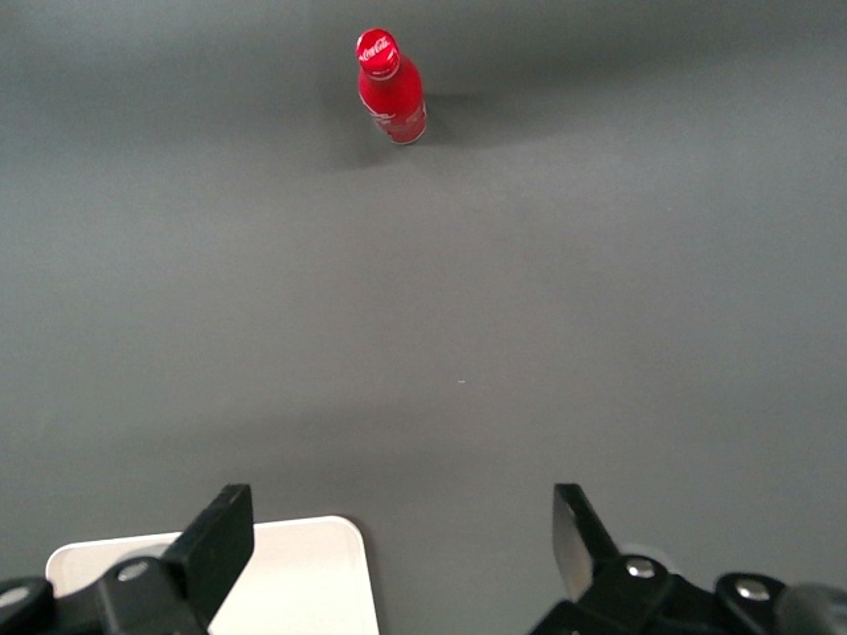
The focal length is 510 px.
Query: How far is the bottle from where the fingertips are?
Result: Approximately 30.7 centimetres
